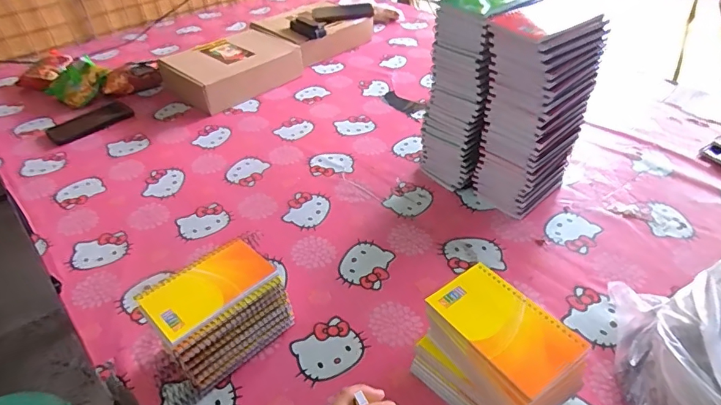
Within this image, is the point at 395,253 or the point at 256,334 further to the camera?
the point at 395,253

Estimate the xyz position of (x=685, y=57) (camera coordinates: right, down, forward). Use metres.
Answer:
(1.050, -0.470, 1.495)

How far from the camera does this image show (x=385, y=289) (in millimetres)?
623

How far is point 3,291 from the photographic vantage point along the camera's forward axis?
1588mm

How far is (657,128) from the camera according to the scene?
907 mm

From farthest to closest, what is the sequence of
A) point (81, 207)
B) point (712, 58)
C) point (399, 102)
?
point (712, 58) → point (399, 102) → point (81, 207)

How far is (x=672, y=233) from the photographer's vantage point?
0.684m

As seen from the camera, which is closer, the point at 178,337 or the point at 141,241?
the point at 178,337

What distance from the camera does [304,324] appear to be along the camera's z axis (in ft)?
1.913

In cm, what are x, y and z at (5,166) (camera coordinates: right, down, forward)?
(-70.9, -7.3, 92.3)

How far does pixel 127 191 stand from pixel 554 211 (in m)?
0.733

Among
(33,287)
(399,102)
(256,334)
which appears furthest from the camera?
(33,287)

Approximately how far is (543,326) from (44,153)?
98.1 centimetres

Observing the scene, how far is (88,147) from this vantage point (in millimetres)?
943

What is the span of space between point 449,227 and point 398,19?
0.941m

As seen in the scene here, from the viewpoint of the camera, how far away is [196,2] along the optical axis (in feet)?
5.015

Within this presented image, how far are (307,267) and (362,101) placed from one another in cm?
50.9

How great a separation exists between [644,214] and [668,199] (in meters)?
0.062

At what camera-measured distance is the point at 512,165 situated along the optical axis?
2.226ft

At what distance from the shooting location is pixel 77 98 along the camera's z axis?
3.479ft

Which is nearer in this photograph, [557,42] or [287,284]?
[557,42]

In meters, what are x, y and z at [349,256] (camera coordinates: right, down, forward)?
(-0.016, 0.079, 0.672)

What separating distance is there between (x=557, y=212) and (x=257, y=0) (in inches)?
55.31
